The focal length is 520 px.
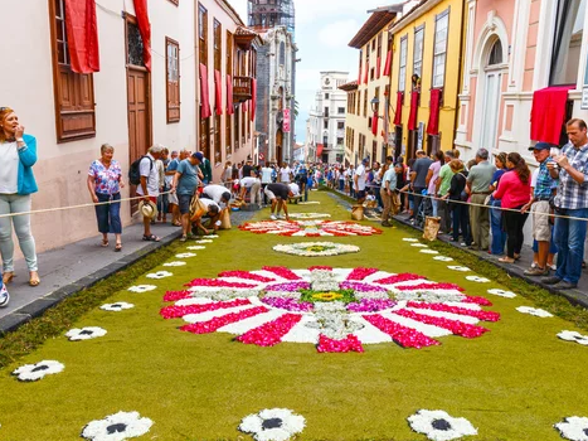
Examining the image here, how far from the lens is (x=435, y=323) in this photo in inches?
190

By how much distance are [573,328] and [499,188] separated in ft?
9.88

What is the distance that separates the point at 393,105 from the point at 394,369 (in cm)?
2182

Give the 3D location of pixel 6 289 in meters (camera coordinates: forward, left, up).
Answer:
(5.39, 3.00, -0.72)

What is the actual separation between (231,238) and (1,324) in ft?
17.3

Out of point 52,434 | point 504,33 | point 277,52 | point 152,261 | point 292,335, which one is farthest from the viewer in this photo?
point 277,52

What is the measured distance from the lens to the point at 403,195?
48.5 feet

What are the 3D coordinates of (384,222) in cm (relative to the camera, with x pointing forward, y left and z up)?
(1182, -207, -4)

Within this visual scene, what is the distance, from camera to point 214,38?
20854 millimetres

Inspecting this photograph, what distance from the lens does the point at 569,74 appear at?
874 centimetres

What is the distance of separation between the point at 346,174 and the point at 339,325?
969 inches

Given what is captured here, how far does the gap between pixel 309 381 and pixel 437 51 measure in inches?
635

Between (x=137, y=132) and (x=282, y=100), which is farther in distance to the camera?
(x=282, y=100)

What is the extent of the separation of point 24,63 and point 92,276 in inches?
123

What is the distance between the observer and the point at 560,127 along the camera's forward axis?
27.0ft

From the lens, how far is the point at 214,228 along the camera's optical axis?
10153mm

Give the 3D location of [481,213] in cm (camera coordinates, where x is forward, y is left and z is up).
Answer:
(837, -304, 11)

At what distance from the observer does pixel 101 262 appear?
693cm

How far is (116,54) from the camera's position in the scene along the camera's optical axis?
10112mm

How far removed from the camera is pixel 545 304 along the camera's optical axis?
5.48 metres

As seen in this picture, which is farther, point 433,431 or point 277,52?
point 277,52

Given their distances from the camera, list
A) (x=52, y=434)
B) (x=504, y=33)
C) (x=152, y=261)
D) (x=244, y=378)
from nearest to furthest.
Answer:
(x=52, y=434)
(x=244, y=378)
(x=152, y=261)
(x=504, y=33)

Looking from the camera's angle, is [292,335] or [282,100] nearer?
[292,335]
